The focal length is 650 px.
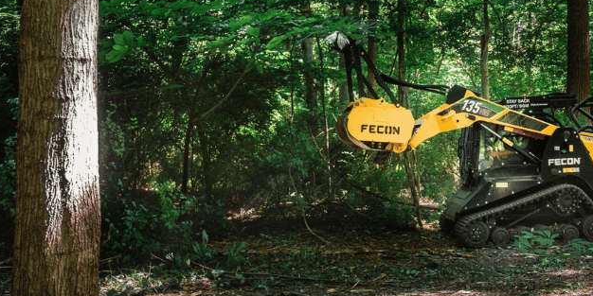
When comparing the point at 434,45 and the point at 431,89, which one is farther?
the point at 434,45

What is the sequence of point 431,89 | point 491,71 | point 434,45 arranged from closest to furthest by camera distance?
point 431,89 → point 434,45 → point 491,71

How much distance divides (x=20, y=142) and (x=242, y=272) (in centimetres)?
377

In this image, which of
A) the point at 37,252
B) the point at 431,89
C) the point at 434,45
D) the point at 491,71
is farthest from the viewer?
the point at 491,71

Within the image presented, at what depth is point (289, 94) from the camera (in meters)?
12.2

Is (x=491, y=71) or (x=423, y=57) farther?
(x=491, y=71)

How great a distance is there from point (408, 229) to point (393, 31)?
2772 mm

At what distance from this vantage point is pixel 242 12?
24.3 feet

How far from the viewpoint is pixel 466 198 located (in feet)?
25.1

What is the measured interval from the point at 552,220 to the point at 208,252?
163 inches

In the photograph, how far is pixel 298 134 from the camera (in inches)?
392

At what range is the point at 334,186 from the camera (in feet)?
32.5

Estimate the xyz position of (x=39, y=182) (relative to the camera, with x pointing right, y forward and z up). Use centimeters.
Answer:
(-124, 337, -17)

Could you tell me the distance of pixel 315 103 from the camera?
13361mm

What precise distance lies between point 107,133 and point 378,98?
11.5 ft

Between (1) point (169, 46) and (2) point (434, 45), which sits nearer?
(1) point (169, 46)

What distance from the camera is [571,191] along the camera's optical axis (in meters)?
7.63

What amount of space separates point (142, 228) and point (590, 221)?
5316mm

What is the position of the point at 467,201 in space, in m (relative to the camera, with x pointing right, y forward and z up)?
(2.06, 7.57, -0.65)

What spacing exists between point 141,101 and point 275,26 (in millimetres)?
2714

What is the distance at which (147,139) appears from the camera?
916 cm

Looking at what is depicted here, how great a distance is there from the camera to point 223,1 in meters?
7.17

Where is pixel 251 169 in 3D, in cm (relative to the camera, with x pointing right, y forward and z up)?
(-64, 975, -33)
